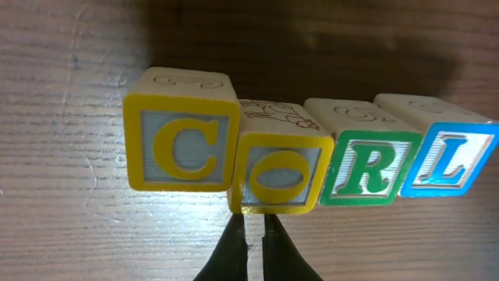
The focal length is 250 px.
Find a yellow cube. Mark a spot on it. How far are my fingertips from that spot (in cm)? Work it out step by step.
Where the fingertips would meet: pixel (246, 232), depth: about 9.5 cm
Yellow cube: pixel (284, 144), depth: about 7.0 cm
Forward = object depth - fingertip depth = 7.0 - 9.5 = -2.5 cm
Right of the fingertips: about 1.1 cm
Down from the fingertips: about -3.3 cm
Distance = sqrt(forward^2 + right^2 + down^2) = sqrt((-2.5)^2 + 1.1^2 + (-3.3)^2) = 4.3 cm
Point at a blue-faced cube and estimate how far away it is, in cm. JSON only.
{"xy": [460, 143], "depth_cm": 8.5}
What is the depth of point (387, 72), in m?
0.101
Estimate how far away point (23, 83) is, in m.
0.083
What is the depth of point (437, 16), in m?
0.094
